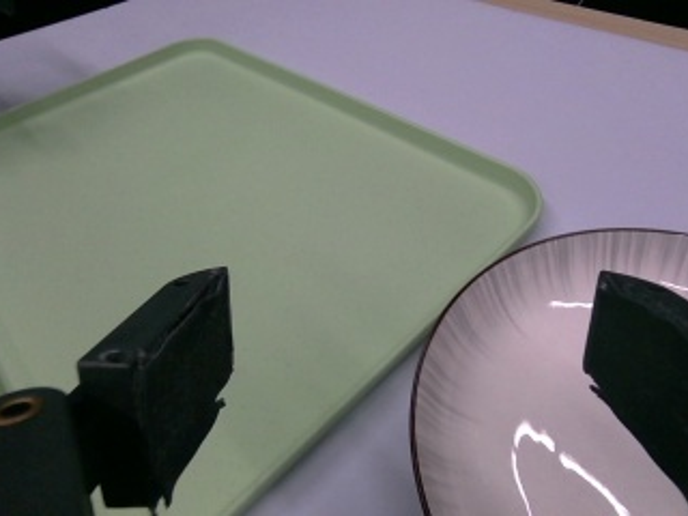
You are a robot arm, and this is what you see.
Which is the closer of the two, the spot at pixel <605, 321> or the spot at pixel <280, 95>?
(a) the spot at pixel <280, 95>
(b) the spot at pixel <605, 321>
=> (b) the spot at pixel <605, 321>
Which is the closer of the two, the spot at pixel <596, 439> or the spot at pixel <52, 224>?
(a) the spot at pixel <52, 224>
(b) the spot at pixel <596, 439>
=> (b) the spot at pixel <596, 439>
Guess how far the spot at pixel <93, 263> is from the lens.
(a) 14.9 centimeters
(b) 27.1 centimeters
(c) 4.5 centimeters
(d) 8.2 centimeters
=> (b) 27.1 centimeters
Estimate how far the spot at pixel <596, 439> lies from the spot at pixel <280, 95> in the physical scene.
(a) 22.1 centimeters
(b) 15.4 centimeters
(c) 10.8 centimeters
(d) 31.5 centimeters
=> (d) 31.5 centimeters
